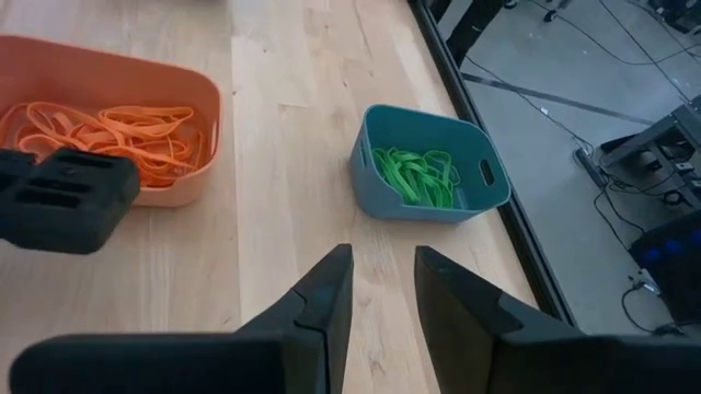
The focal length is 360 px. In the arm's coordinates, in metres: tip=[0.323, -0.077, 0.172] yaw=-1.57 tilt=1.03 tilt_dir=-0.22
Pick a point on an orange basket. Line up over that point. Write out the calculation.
Orange basket: at (89, 80)
Spot straight below the gripper: (279, 369)
Gap right in the picture ≈ -0.175 m
Gap up in the picture ≈ 0.177 m
Picture right, in the arm's axes = (cos(yaw), sin(yaw)) = (cos(-1.57), sin(-1.57)) = (0.001, -1.000)
Picture up, in the arm's axes = (-sin(yaw), cos(yaw)) = (1.000, 0.001)
Move = gap right × picture right + gap up × picture up = -0.175 × (0.001, -1.000) + 0.177 × (1.000, 0.001) = (0.177, 0.175) m
New position = tip + move = (0.323, -0.077) + (0.177, 0.175) = (0.500, 0.098) m
Distance to move = √(0.177² + 0.175²) = 0.249 m
Lined up already (within 0.02 m)? 0.249 ≥ 0.02, so no
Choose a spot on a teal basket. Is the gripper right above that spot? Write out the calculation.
Teal basket: at (410, 130)
Spot straight below the gripper: (279, 369)
Gap right in the picture ≈ 0.102 m
Gap up in the picture ≈ 0.232 m
Picture right, in the arm's axes = (cos(yaw), sin(yaw)) = (cos(-1.57), sin(-1.57)) = (0.001, -1.000)
Picture up, in the arm's axes = (-sin(yaw), cos(yaw)) = (1.000, 0.001)
Move = gap right × picture right + gap up × picture up = 0.102 × (0.001, -1.000) + 0.232 × (1.000, 0.001) = (0.232, -0.102) m
New position = tip + move = (0.323, -0.077) + (0.232, -0.102) = (0.555, -0.179) m
Distance to move = √(0.232² + (-0.102)²) = 0.253 m
Lined up (within 0.02 m)? 0.253 ≥ 0.02, so no
